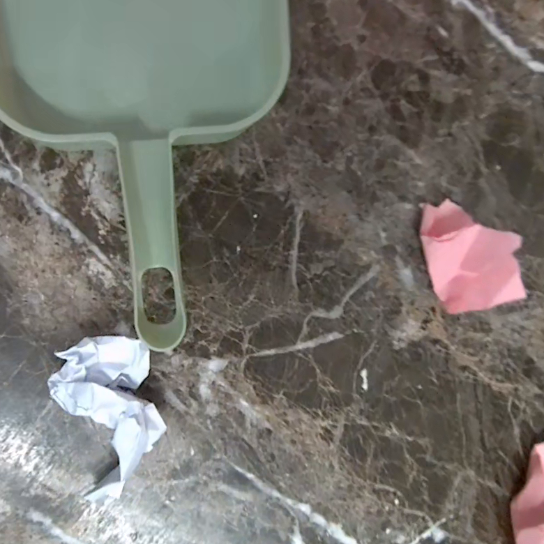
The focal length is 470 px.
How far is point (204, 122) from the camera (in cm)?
20.5
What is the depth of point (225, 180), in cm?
21.0
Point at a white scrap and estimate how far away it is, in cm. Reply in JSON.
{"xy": [104, 367], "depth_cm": 18.8}
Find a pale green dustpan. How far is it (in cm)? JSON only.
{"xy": [127, 9], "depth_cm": 19.8}
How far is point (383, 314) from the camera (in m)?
0.22
